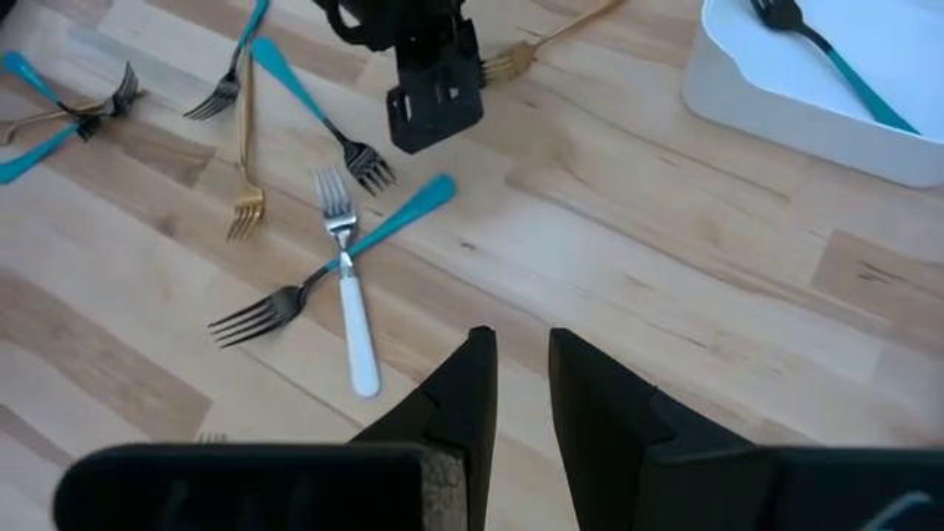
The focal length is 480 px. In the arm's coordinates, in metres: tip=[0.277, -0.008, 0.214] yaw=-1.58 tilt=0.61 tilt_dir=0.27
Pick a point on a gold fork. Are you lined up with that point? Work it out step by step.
Gold fork: at (511, 62)
Going straight down, the gripper lands at: (560, 367)
Gap right in the picture ≈ -0.029 m
Gap up in the picture ≈ 0.233 m
Picture right, in the arm's axes = (cos(yaw), sin(yaw)) = (cos(-1.58), sin(-1.58)) = (-0.009, -1.000)
Picture up, in the arm's axes = (-sin(yaw), cos(yaw)) = (1.000, -0.009)
Move = gap right × picture right + gap up × picture up = -0.029 × (-0.009, -1.000) + 0.233 × (1.000, -0.009) = (0.233, 0.027) m
New position = tip + move = (0.277, -0.008) + (0.233, 0.027) = (0.510, 0.019) m
Length of the move = √(0.233² + 0.027²) = 0.235 m
Lined up (within 0.02 m)? 0.235 ≥ 0.02, so no
